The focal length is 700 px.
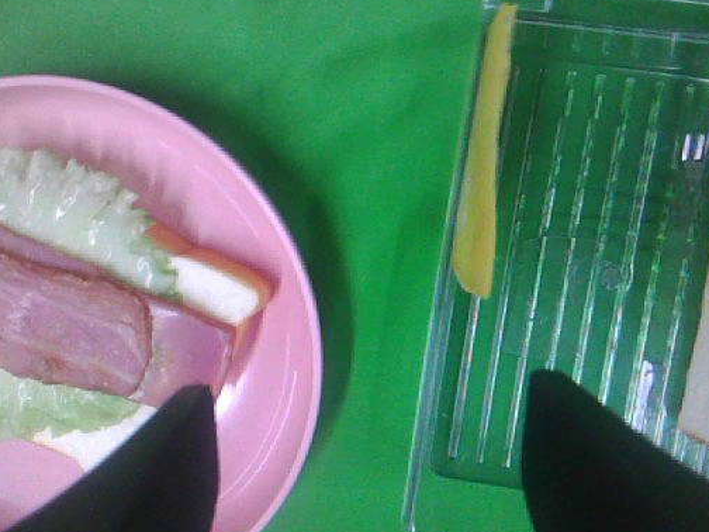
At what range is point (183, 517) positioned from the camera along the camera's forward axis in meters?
0.101

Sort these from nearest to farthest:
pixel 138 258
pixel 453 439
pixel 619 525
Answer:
pixel 619 525 → pixel 138 258 → pixel 453 439

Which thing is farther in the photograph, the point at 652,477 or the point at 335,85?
the point at 335,85

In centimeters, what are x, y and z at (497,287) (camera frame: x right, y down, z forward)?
(5.8, 0.9, 28.5)

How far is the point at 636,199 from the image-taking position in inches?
10.77

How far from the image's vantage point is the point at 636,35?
0.266 meters

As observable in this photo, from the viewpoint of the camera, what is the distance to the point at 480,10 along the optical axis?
270 millimetres

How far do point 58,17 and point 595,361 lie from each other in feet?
0.846

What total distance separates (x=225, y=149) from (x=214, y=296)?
62 mm

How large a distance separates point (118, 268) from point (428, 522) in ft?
0.547

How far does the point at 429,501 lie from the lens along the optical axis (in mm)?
303

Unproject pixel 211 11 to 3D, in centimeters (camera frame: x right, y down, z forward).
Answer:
(-5.7, -10.1, 28.0)

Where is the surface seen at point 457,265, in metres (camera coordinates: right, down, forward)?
(0.032, 0.000, 0.215)

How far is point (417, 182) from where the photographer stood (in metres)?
0.281

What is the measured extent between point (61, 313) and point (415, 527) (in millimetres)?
170

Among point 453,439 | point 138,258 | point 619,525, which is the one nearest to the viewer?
point 619,525

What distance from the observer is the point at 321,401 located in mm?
302

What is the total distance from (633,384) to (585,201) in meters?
0.076

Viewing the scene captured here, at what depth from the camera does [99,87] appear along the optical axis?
0.258m

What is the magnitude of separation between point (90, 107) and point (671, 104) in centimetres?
22.4

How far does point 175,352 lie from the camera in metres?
0.267

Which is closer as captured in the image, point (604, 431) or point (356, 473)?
point (604, 431)

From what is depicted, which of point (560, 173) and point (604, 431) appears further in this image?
point (560, 173)
